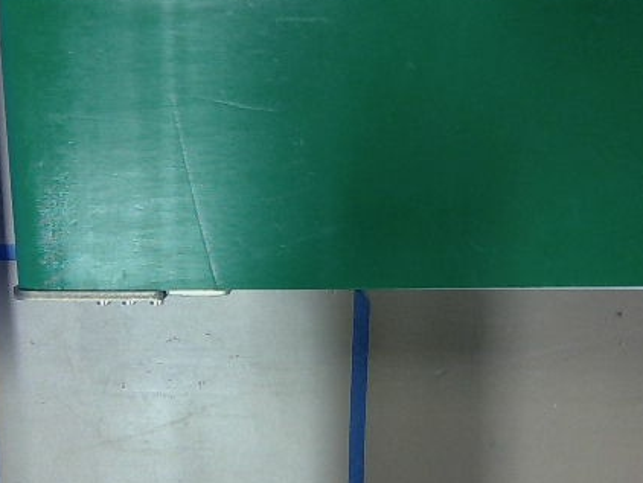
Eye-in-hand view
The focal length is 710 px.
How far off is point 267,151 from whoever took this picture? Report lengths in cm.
about 35.8 cm
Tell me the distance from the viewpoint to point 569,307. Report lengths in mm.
about 443 mm
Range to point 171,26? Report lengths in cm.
about 34.9 cm
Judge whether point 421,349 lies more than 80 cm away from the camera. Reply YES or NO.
NO
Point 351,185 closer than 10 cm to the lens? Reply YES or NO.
NO
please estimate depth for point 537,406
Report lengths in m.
about 0.451 m
